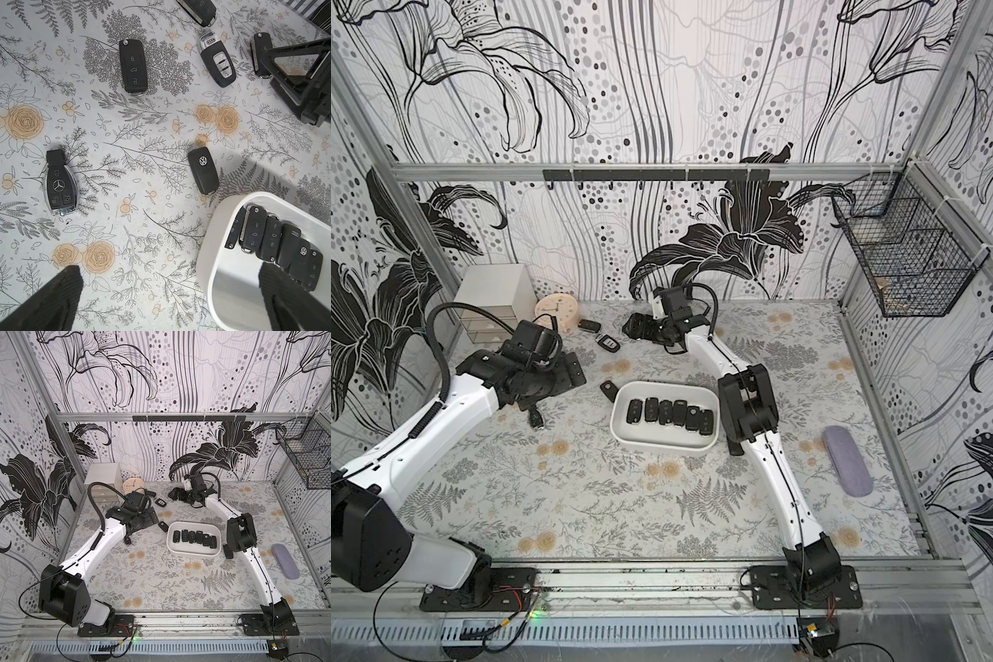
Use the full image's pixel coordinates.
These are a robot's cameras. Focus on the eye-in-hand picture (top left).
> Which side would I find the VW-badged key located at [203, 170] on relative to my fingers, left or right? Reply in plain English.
Right, no doubt.
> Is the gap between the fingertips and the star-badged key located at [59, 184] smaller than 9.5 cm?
no
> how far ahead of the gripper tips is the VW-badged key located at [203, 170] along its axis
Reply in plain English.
About 17.6 cm along the axis.
